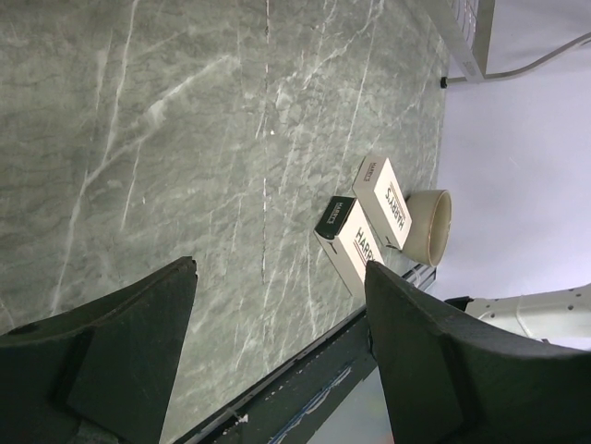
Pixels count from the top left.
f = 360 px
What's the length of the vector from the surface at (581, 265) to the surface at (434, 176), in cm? Around 33.8 cm, point to point.
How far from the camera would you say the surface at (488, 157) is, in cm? Maybe 79.4 cm.
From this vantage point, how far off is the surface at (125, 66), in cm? Depth: 22.0 cm.
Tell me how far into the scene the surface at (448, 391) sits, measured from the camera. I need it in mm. It's about 68 mm away.
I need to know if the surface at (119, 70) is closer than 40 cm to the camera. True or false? True.
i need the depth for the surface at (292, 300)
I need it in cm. 41.0 cm.
